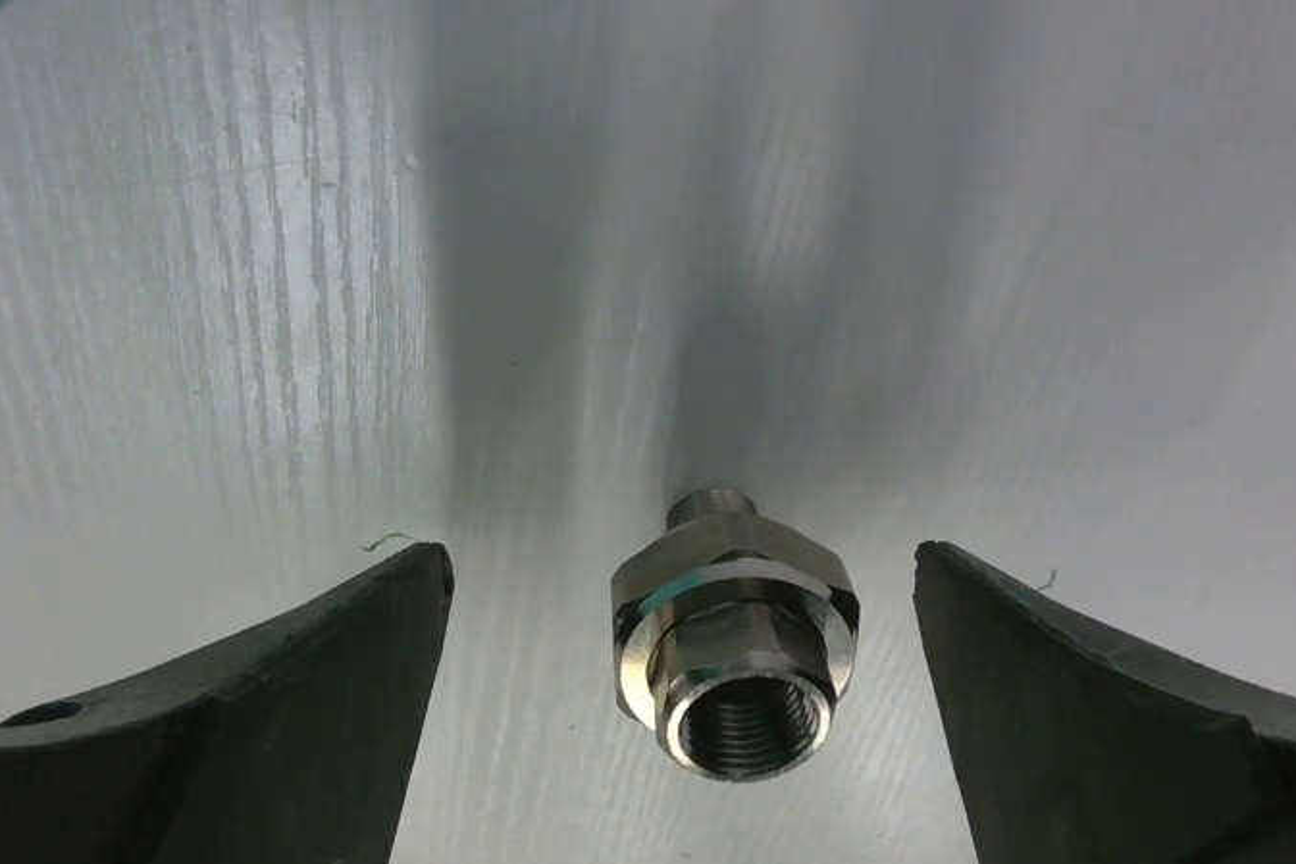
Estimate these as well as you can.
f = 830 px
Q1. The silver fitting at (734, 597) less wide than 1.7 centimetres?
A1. no

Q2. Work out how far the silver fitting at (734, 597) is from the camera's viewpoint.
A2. 12.7 centimetres

